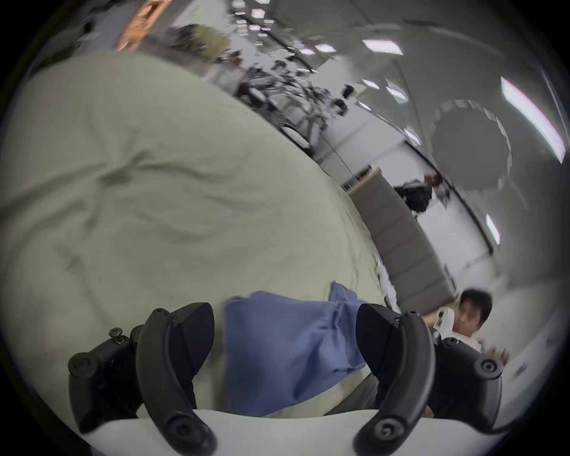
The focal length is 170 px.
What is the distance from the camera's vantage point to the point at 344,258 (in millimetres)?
485

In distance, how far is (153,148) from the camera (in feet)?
0.591

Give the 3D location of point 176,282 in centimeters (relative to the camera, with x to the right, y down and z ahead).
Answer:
(-9.9, 4.9, 12.9)

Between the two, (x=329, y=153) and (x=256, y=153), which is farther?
(x=329, y=153)

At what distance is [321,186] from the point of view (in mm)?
785

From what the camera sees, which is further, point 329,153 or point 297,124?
point 297,124

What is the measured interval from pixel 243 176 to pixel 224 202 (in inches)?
4.09

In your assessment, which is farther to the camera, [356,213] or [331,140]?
[331,140]

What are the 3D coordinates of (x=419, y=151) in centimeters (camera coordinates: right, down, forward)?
(592.2, -343.1, 540.5)

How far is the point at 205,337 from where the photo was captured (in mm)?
77

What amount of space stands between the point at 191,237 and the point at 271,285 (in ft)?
0.387

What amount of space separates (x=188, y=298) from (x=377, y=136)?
3598 mm

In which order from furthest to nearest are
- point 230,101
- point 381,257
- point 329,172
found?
1. point 329,172
2. point 381,257
3. point 230,101

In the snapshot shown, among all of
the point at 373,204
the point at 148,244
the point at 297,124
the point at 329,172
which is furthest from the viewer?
the point at 297,124

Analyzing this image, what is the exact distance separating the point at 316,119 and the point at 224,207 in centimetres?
269.4

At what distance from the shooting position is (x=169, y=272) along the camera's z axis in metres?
0.128

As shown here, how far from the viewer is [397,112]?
18.715ft

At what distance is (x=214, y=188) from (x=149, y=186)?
101mm

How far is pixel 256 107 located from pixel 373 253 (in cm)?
365.9

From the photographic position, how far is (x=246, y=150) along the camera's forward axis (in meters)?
0.403

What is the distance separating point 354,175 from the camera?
2.776 meters

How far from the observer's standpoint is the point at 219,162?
28.5cm

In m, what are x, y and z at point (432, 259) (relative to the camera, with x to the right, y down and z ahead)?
(0.893, 0.184, 0.755)
